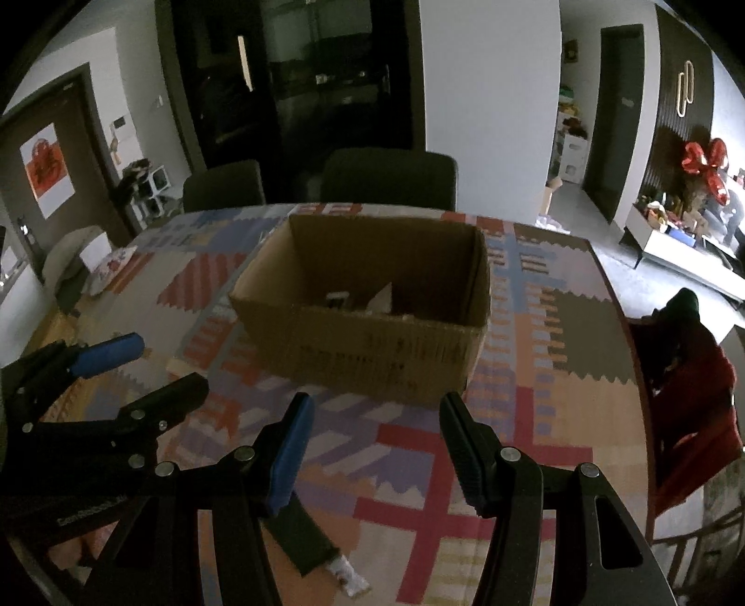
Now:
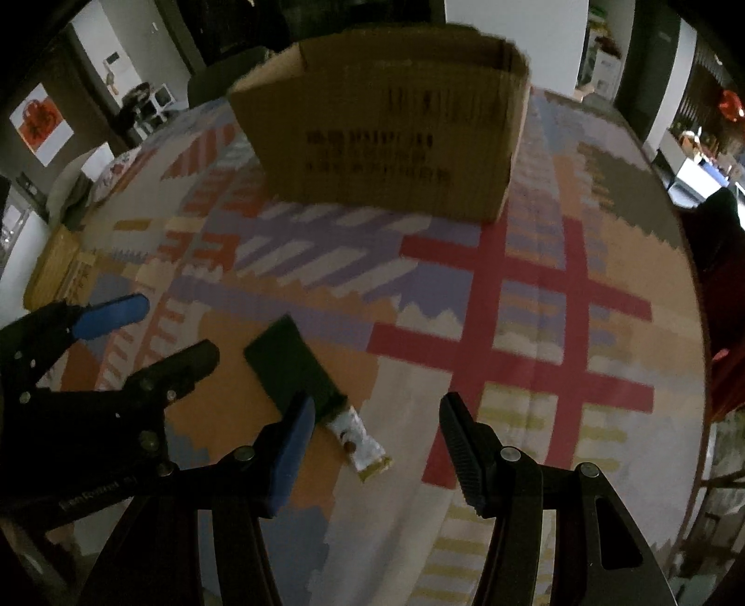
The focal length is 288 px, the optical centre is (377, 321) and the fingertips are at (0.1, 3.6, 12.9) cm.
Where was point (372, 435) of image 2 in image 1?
[358, 573]
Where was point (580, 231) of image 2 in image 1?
[531, 399]
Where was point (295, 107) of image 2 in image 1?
[290, 327]
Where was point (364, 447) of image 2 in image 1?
[353, 581]
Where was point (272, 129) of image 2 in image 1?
[269, 334]
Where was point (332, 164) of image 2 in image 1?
[321, 366]
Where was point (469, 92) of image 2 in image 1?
[435, 341]
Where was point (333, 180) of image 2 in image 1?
[321, 373]
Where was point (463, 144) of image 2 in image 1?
[428, 370]
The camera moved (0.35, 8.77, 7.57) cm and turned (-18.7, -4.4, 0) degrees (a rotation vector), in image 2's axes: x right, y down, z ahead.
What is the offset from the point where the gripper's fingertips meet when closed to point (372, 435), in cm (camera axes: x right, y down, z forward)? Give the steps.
Same point in image 1: (358, 573)
Lens distortion: too large to triangulate
Depth by eye ≈ 19.4 cm
Right of the camera ≈ -0.3 cm
Down from the camera ≈ 8.2 cm
Offset = (right, down, depth) - fingertips = (-0.3, 8.2, 19.4) - (0.1, 3.6, 12.9) = (-0.4, 4.6, 6.5) cm
Between the fingers? no
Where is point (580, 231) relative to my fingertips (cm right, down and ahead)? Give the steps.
Same point in image 1: (531, 399)
Lens distortion: too large to triangulate
Depth by eye ≈ 23.2 cm
Right of the camera ≈ 21.0 cm
Down from the camera ≈ -9.3 cm
Offset = (right, down, depth) - fingertips = (21.0, -9.3, 23.2) - (0.1, 3.6, 12.9) = (20.9, -12.9, 10.3) cm
Between the fingers? no
